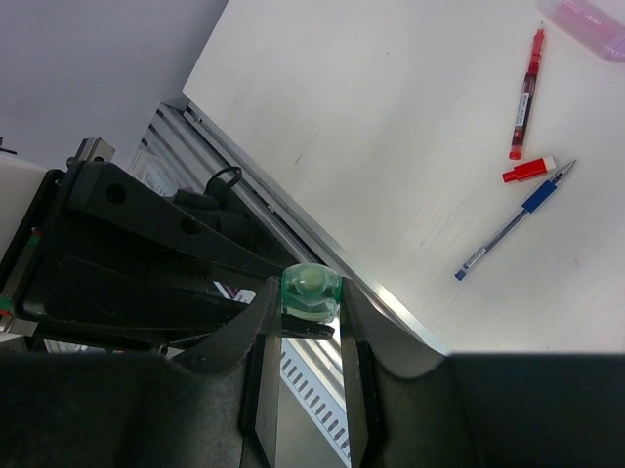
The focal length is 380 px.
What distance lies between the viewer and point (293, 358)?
45.2 centimetres

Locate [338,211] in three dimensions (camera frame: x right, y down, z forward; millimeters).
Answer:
(25, -31, 437)

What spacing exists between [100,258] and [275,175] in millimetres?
359

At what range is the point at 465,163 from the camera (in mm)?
363

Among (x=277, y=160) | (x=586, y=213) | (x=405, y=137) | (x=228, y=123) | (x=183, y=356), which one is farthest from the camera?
(x=228, y=123)

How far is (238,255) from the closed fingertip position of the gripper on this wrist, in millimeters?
41

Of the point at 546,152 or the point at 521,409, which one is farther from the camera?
the point at 546,152

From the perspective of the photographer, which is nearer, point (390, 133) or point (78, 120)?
point (390, 133)

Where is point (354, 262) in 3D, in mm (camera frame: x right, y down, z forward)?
(42, 27, 420)

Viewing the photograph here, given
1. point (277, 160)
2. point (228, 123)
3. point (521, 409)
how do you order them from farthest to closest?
1. point (228, 123)
2. point (277, 160)
3. point (521, 409)

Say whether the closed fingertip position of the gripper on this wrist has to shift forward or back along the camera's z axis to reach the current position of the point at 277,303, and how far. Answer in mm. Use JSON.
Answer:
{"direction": "back", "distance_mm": 30}

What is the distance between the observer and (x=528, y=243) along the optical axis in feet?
1.076

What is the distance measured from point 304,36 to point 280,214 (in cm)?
22.9

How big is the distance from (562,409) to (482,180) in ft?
1.164

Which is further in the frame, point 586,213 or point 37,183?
point 586,213

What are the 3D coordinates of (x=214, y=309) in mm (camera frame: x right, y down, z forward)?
(-43, 30, 162)

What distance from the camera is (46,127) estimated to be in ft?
1.841

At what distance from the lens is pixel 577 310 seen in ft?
1.000

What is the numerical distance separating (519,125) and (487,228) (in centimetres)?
9.4

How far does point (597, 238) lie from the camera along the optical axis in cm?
30.2

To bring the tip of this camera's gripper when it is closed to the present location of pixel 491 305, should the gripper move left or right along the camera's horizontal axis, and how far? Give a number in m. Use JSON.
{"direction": "right", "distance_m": 0.158}

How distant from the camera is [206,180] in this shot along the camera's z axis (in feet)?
1.850

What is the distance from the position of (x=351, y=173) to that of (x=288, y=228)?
0.363 feet

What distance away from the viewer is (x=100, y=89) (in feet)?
1.886

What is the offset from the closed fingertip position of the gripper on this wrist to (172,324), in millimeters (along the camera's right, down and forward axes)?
(-55, 15, 2)

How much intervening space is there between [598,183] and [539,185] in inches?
1.62

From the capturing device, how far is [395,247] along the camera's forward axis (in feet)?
1.297
